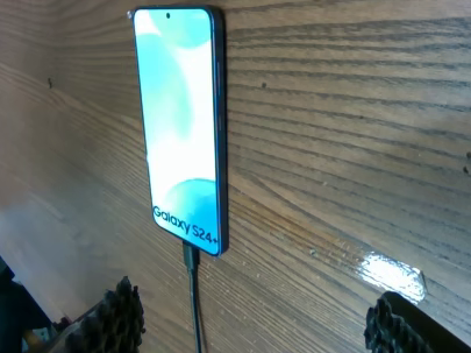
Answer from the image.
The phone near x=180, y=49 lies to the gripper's left.
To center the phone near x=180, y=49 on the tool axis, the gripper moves 5 centimeters to the left and 4 centimeters up.
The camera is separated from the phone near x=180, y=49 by 22 centimeters.
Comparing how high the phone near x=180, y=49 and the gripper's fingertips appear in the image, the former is higher.
